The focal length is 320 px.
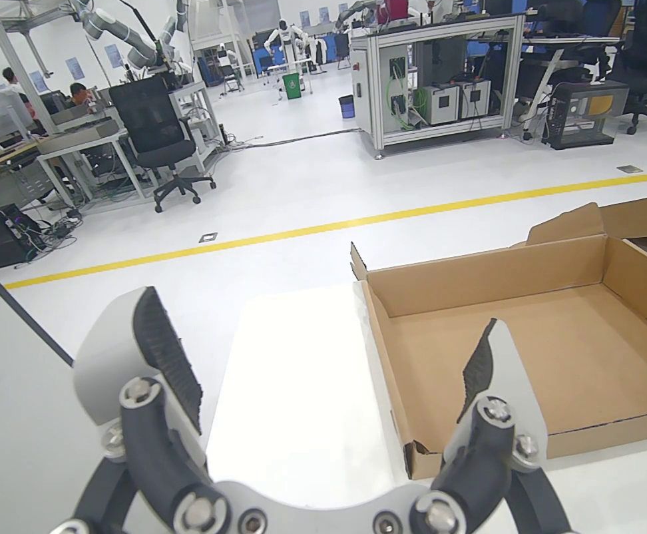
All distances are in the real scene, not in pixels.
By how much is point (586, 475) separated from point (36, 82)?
19.780 feet

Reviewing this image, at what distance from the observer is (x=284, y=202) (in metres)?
2.591

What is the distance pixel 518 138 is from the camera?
9.493 feet

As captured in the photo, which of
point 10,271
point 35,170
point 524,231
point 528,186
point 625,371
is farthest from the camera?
point 35,170

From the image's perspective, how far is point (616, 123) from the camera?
104.59 inches

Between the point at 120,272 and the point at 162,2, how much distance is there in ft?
13.253

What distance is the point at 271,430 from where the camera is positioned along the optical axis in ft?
1.024

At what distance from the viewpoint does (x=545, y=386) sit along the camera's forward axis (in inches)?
11.85

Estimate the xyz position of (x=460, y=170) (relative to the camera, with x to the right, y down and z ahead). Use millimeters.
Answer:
(1054, -739, 2538)

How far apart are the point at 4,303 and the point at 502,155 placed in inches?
120.98

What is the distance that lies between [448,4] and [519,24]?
2.292ft

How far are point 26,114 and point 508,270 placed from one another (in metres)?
5.212

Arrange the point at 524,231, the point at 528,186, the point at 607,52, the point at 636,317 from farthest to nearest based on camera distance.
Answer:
1. the point at 607,52
2. the point at 528,186
3. the point at 524,231
4. the point at 636,317

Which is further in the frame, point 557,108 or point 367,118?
point 367,118

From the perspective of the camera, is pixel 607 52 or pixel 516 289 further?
pixel 607 52

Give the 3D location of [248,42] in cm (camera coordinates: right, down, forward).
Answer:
(-149.9, -447.7, 666.6)

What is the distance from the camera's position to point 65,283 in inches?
82.55

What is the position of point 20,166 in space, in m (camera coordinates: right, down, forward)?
(-3.013, -1.013, 3.062)

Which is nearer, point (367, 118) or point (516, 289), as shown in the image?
point (516, 289)

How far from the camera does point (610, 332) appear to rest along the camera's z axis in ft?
1.117

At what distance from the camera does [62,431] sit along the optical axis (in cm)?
45.4

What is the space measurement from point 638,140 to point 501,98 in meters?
1.152

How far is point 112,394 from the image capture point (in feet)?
0.266
